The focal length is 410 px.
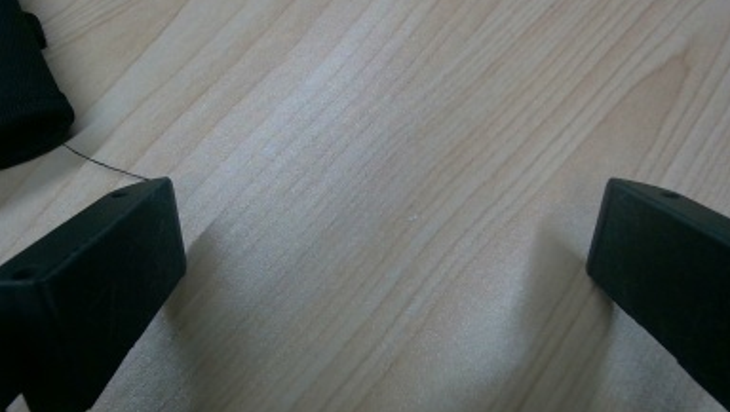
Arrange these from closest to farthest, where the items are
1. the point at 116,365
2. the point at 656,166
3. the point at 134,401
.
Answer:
the point at 116,365
the point at 134,401
the point at 656,166

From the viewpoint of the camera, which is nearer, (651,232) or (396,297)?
(651,232)

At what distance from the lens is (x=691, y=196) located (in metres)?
0.10

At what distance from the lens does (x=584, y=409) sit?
0.280 ft

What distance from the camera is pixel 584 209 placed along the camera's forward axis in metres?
0.10

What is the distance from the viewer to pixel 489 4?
126mm

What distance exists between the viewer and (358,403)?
0.09 metres

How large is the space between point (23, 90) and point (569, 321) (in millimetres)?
135

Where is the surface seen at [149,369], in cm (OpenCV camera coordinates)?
(-4.5, 3.4, 8.6)

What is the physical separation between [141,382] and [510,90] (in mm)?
115

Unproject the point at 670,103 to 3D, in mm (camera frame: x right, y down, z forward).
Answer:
(84, -28, 114)

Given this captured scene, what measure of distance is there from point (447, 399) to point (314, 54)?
3.74 inches

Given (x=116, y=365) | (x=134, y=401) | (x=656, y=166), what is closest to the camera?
(x=116, y=365)

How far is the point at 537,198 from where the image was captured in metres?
0.10

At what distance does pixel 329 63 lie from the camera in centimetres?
11.7

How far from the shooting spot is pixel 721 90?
0.12 m

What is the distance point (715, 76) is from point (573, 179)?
0.06 metres

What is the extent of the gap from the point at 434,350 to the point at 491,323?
0.046 feet

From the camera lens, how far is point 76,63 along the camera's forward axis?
0.377 ft

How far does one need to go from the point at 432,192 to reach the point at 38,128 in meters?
0.10

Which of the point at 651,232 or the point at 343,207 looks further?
the point at 343,207

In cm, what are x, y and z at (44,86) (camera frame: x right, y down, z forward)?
(-7.8, -2.9, 9.8)
